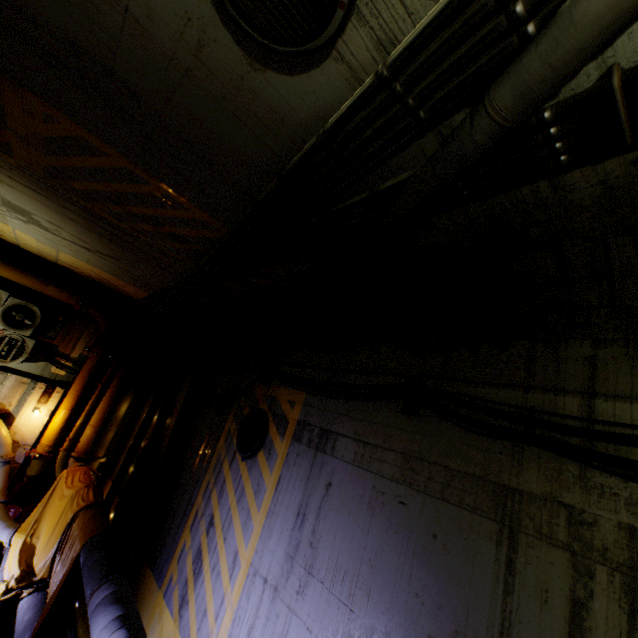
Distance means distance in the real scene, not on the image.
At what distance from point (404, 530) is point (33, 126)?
5.69 metres

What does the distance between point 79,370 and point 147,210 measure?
25.0 feet

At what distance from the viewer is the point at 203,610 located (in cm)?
438

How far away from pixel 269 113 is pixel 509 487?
11.4 ft

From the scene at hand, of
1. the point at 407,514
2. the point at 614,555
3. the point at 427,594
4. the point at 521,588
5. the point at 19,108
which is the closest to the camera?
the point at 614,555

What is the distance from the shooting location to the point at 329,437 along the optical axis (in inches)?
164

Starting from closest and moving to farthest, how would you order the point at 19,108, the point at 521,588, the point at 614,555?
the point at 614,555
the point at 521,588
the point at 19,108

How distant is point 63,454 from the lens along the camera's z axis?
820cm

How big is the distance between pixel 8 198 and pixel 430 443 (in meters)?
7.85

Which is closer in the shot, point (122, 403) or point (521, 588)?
point (521, 588)

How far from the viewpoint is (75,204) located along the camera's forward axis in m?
5.02

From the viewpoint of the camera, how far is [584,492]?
2.25 meters

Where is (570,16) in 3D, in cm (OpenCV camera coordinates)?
(102, -123, 129)

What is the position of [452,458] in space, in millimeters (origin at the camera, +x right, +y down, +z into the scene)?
(1243, 1298, 2979)

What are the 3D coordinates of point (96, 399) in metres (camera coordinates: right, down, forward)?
(-6.13, 2.21, 8.78)

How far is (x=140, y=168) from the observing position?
11.8 feet

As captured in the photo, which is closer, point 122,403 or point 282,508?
point 282,508

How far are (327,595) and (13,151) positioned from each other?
645 cm

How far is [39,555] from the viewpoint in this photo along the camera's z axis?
6430 mm

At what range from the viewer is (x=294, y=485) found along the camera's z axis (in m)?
4.22

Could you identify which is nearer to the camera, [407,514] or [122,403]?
[407,514]

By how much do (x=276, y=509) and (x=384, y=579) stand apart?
5.82 feet

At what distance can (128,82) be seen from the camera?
8.39 ft
